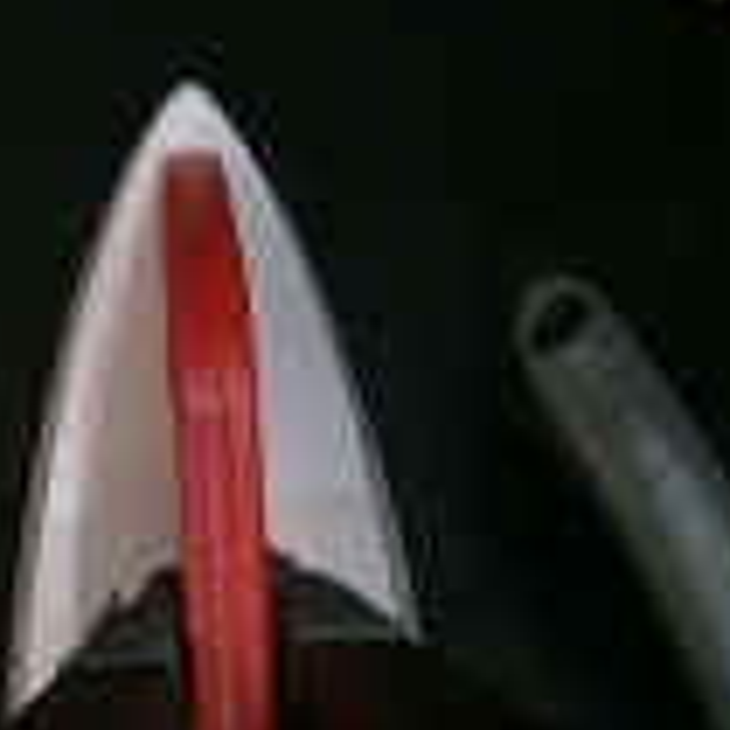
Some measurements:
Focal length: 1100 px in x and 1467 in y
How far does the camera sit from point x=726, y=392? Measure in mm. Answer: approximately 249 mm
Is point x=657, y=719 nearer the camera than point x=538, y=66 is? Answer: yes
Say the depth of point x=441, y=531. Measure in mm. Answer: approximately 237 mm
